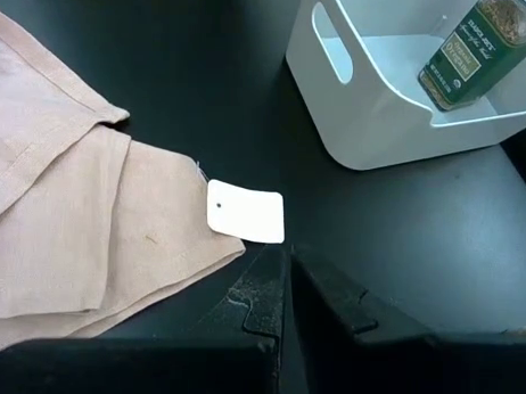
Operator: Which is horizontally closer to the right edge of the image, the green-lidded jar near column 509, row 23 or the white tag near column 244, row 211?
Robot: The green-lidded jar.
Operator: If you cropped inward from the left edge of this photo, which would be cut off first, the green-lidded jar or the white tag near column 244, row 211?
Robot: The white tag.
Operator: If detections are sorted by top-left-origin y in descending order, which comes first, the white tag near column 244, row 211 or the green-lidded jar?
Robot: The white tag.
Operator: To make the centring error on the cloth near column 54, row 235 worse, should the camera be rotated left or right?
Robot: Right.
